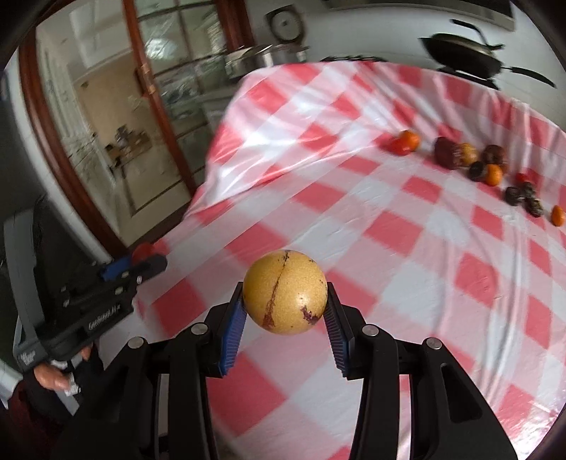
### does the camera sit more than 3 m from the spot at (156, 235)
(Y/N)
N.

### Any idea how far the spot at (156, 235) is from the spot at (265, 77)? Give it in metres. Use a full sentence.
Measured in 3D, the distance from the spot at (156, 235) to the spot at (265, 77) is 1.522 m.

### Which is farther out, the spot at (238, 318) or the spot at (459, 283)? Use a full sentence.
Checking the spot at (238, 318) against the spot at (459, 283), the farther from the camera turns out to be the spot at (459, 283).

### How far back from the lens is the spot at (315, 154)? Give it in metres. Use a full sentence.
The range from the camera to the spot at (315, 154) is 0.330 m.

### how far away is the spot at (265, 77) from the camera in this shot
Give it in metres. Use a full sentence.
From the viewpoint of this photo, the spot at (265, 77) is 0.274 m away.

